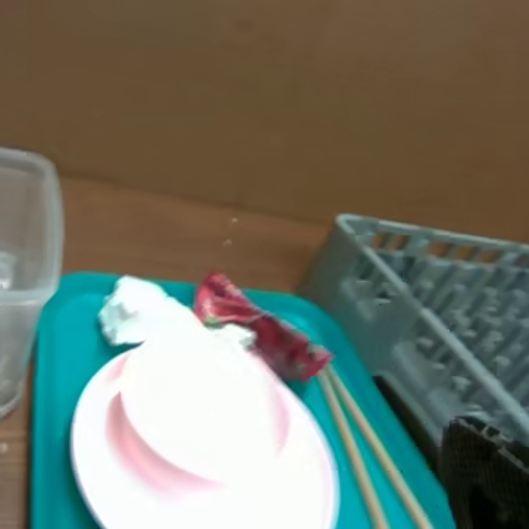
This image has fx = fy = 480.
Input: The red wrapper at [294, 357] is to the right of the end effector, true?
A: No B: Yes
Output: B
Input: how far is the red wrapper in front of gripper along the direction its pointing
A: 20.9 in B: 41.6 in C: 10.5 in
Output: C
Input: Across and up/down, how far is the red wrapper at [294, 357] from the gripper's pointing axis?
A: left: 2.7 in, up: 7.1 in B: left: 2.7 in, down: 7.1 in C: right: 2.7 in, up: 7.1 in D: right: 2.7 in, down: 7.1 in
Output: D
